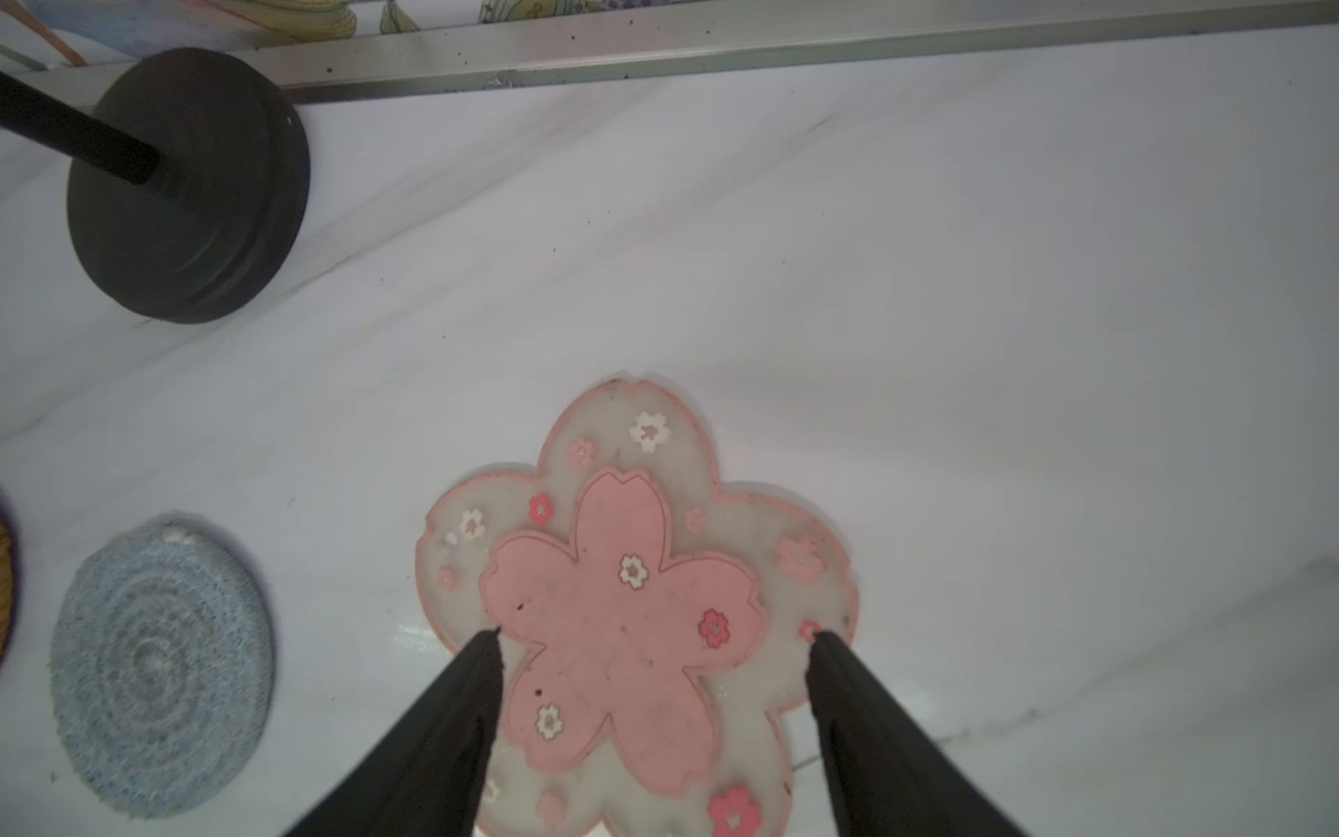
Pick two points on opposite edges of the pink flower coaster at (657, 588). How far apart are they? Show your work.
True size ≈ 15.4 cm
Edge pixels: (424, 608), (857, 608)
Size in pixels = 857 - 424 = 433 px
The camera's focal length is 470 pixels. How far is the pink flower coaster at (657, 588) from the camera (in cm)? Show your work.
Depth = focal length * true size / size in pixels = 470 * 15.4 / 433 = 16.7 cm
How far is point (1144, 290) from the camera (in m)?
0.14
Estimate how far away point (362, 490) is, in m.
0.19
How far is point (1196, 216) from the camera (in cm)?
14.2
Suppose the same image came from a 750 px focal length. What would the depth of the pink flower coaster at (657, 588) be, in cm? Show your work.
Depth = focal length * true size / size in pixels = 750 * 15.4 / 433 = 26.7 cm
